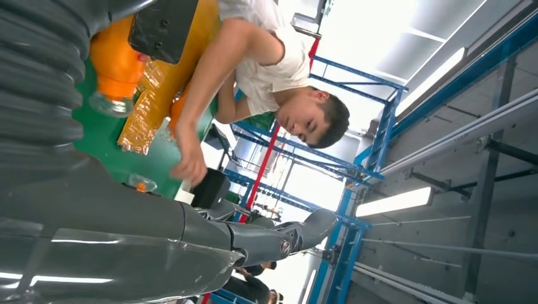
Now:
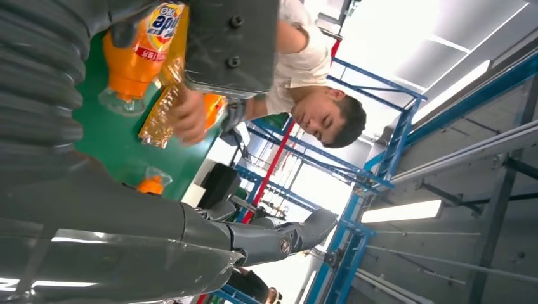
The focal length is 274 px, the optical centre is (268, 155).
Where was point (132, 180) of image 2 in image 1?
hidden
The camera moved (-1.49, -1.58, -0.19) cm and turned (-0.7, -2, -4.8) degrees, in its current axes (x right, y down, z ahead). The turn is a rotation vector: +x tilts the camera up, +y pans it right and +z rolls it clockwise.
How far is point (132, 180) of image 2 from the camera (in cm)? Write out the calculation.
In image 1: hidden, so can't triangulate
Estimated depth ≈ 60.1 cm
